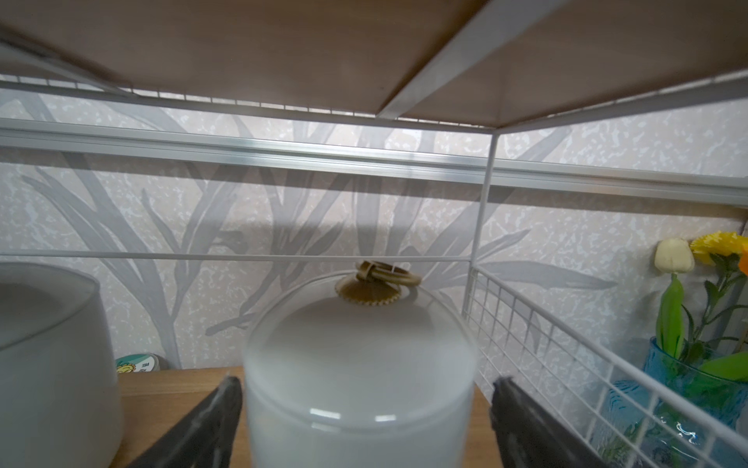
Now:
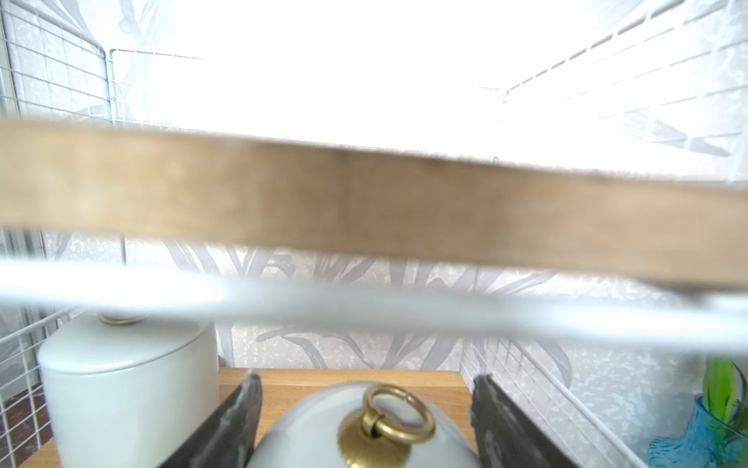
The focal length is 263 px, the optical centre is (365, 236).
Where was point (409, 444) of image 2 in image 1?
moved
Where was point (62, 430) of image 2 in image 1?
out of view
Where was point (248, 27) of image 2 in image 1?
out of view
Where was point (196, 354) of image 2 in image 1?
[74, 351]
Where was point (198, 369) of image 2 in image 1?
[80, 373]
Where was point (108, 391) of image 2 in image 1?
out of view
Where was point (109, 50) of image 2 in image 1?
out of view
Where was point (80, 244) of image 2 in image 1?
out of view
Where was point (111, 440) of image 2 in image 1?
out of view
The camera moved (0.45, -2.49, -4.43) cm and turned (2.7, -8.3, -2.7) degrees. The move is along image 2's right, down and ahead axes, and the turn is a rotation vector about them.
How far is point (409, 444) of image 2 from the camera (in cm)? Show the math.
Same point in image 1: it moved, so can't triangulate
Estimated depth ~ 7.0 cm
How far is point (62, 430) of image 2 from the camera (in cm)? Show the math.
Same point in image 1: out of view, so can't triangulate
Estimated depth ~ 12.2 cm
